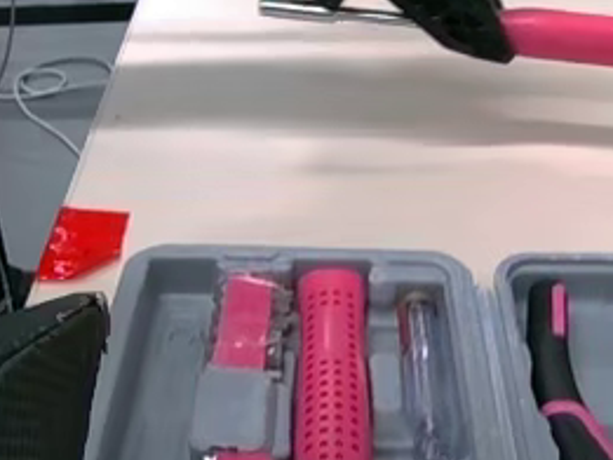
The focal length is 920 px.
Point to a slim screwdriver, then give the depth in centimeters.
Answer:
[421, 381], 28.2 centimeters

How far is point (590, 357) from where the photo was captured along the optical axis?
288 mm

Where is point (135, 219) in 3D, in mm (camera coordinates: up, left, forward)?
(4, 68, 364)

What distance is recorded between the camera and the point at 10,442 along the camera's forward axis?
2.95 inches

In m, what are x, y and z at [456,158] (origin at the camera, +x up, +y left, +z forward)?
(0.031, -0.065, 0.394)

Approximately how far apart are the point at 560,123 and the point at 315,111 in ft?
0.372

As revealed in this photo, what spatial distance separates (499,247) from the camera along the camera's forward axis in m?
0.349

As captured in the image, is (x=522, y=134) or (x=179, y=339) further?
(x=522, y=134)

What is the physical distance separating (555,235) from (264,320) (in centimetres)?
12.8

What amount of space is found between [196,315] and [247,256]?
0.088ft

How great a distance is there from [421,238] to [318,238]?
0.040 m

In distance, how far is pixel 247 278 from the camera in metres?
0.313

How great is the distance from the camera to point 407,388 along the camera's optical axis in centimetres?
28.2

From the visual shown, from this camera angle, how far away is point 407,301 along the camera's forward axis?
1.013 ft

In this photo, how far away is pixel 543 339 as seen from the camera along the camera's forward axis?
291mm

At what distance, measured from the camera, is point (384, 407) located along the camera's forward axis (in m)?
0.277
